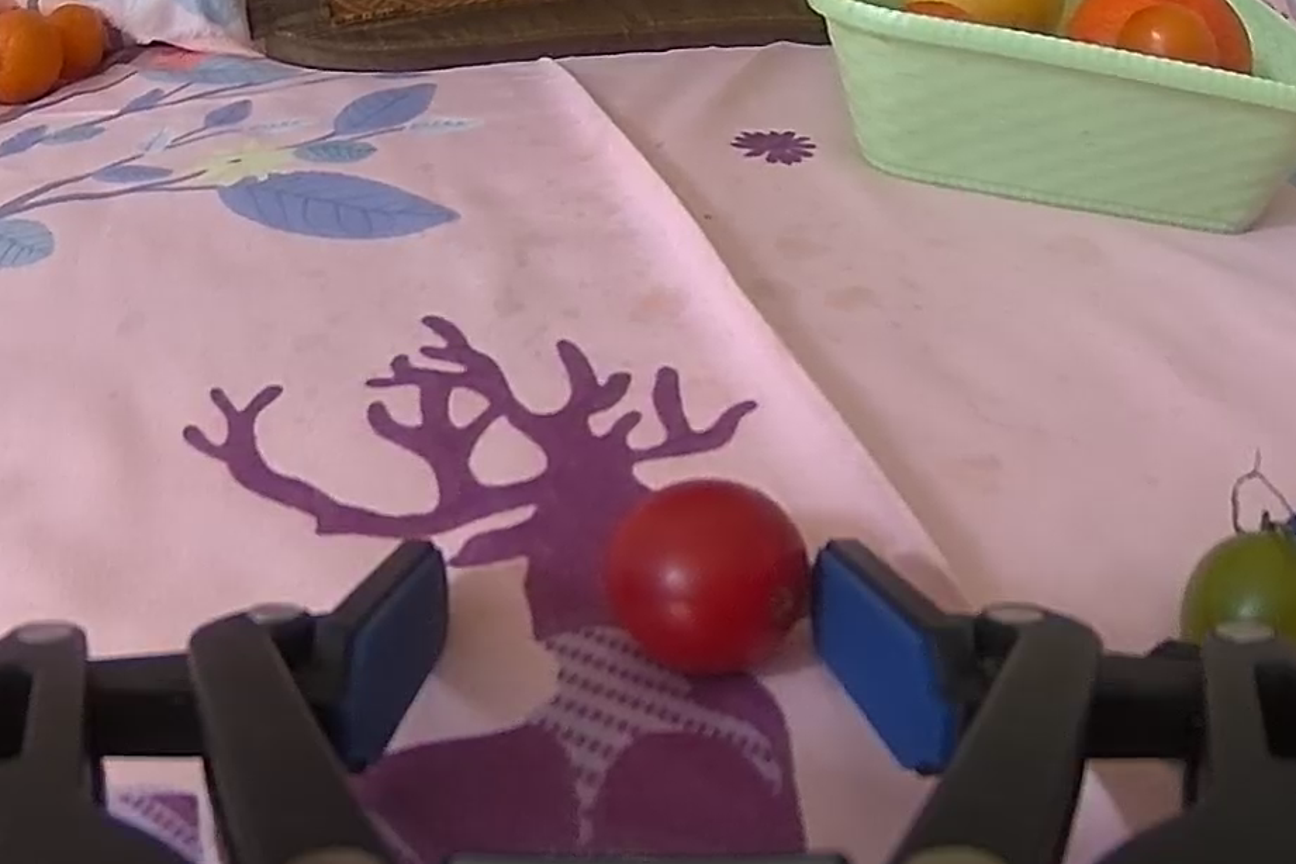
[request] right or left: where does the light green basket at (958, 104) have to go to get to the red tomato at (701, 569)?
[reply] left
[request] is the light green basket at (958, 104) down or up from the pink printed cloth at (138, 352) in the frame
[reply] up
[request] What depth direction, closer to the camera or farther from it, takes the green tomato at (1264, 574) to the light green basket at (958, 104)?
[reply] farther
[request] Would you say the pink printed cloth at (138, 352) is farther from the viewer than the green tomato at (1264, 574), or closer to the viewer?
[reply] farther
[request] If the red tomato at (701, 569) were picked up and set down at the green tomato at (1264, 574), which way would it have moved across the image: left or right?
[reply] right
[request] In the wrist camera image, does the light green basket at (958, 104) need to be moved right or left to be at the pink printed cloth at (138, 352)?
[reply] left
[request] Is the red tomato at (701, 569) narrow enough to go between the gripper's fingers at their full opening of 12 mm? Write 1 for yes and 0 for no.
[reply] 0
